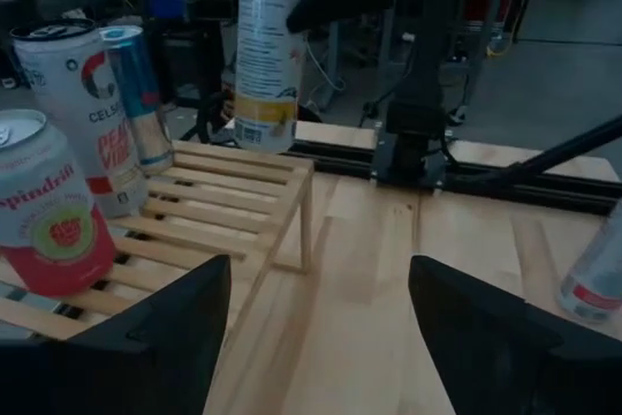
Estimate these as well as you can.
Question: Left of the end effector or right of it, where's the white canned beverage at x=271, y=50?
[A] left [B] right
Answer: [A]

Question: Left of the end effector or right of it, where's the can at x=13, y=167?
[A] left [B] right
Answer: [A]

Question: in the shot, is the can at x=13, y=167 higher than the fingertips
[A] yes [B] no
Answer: [A]

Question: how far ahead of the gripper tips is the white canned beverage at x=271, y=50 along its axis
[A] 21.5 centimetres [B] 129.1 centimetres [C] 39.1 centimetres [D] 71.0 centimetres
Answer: [A]

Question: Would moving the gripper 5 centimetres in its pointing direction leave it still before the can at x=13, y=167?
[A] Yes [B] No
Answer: [A]

